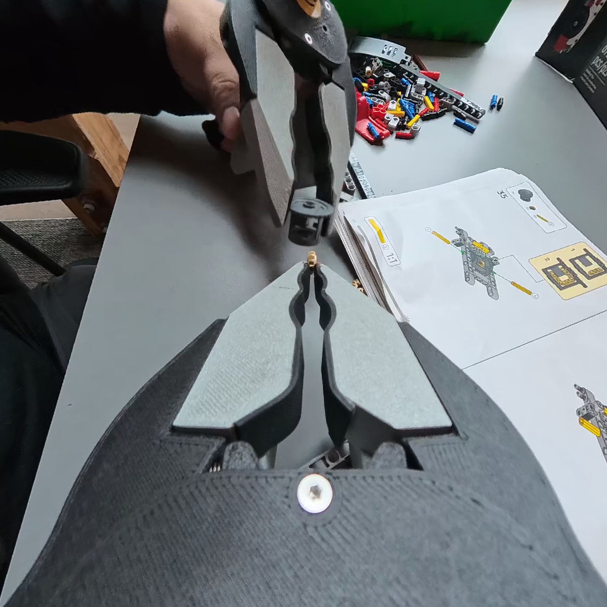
[INFO] the spot at pixel (x=265, y=196) distance from viewpoint: 16.1 centimetres.
[INFO] more distant of the spot at pixel (x=95, y=166) / the spot at pixel (x=135, y=46): The spot at pixel (x=95, y=166).
[INFO] estimated depth of the spot at pixel (x=236, y=168): 19.1 centimetres.
[INFO] nearest pick (the spot at pixel (x=537, y=420), the spot at pixel (x=587, y=337)): The spot at pixel (x=537, y=420).
[INFO] the spot at pixel (x=528, y=190) z distance from camera: 25.7 centimetres.
[INFO] spatial distance the spot at pixel (x=265, y=196) to the spot at pixel (x=236, y=168): 4.8 centimetres.
[INFO] est. distance the spot at pixel (x=135, y=46) to the spot at pixel (x=537, y=420): 36.0 centimetres.
